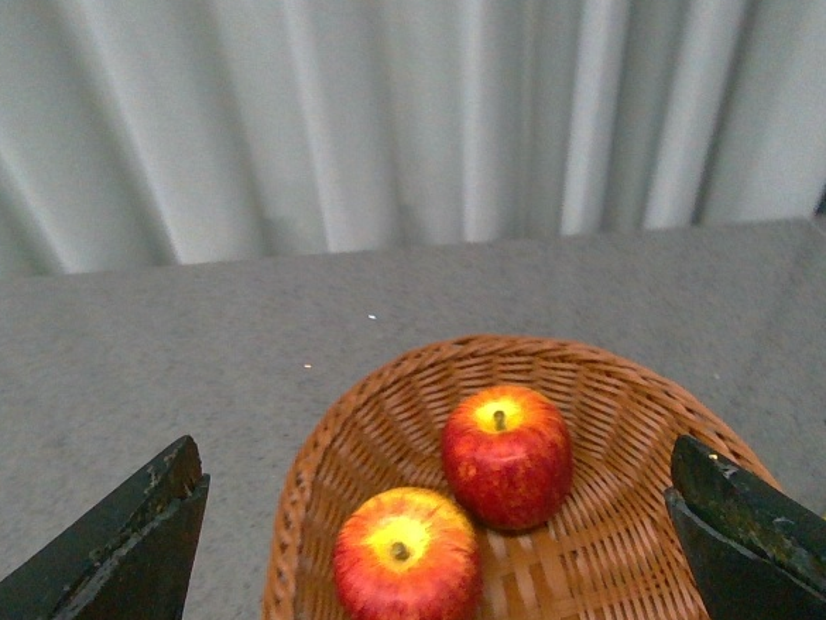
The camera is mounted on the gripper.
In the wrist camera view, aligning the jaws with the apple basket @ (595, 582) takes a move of 10.6cm right and 19.1cm down.
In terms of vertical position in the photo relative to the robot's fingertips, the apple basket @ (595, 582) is further down.
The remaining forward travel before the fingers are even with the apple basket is 10.7cm.
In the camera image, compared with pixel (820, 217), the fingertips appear lower.
